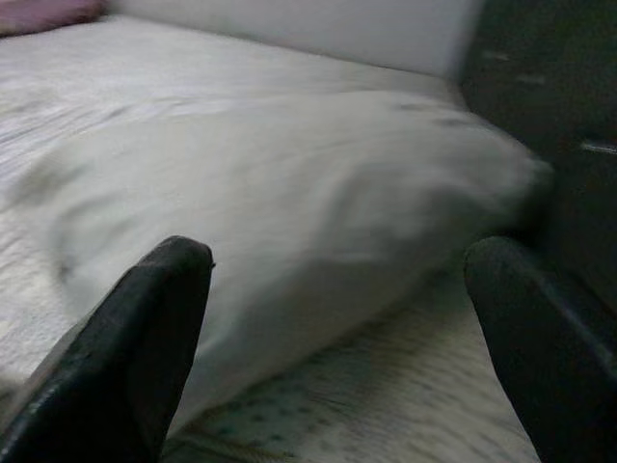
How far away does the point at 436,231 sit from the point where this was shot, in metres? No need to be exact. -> roughly 0.37 metres
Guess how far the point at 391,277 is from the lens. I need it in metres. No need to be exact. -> roughly 0.33 metres
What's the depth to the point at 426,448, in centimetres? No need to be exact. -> roughly 30 centimetres
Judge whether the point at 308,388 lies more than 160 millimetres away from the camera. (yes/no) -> yes
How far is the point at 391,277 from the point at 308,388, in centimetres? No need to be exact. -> roughly 12 centimetres
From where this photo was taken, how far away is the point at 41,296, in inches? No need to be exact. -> roughly 15 inches
